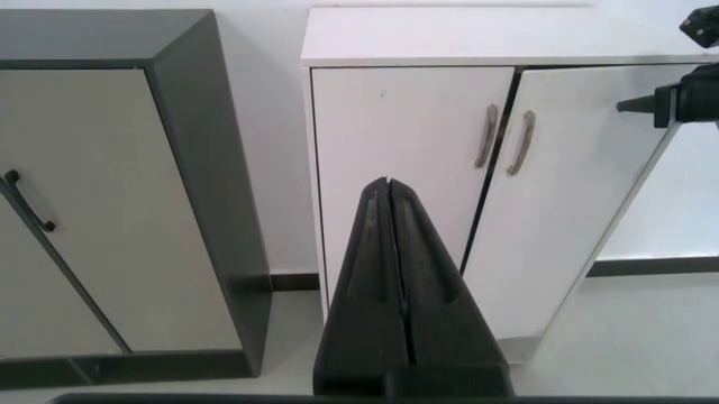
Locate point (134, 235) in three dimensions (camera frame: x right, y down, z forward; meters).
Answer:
(-0.364, 0.047, 0.595)

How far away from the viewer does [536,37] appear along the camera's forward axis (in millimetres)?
503

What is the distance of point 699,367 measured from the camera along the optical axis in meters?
1.00

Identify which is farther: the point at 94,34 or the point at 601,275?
the point at 601,275

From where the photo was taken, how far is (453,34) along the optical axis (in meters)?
0.52

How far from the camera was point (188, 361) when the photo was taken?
2.839 feet

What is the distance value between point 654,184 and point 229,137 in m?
1.10

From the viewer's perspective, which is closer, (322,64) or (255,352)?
(322,64)

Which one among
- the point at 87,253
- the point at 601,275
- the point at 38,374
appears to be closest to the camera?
the point at 87,253

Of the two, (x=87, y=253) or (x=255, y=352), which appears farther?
(x=255, y=352)

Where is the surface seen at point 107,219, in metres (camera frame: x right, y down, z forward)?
(-0.391, 0.020, 0.570)

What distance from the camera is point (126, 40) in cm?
48.5

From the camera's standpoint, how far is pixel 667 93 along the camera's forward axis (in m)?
0.41

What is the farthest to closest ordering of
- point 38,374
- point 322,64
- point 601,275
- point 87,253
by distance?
point 601,275 → point 38,374 → point 87,253 → point 322,64

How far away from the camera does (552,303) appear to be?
0.80m

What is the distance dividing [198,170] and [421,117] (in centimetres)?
34.7

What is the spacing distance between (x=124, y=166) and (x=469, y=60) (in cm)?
48.3

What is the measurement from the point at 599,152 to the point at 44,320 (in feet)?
3.40

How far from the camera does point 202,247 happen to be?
62.1 cm

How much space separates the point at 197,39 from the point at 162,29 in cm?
5.1

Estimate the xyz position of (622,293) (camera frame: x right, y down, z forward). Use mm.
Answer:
(826, 272, 1139)

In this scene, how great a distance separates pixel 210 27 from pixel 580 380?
116.4 cm

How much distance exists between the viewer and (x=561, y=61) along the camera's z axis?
451mm
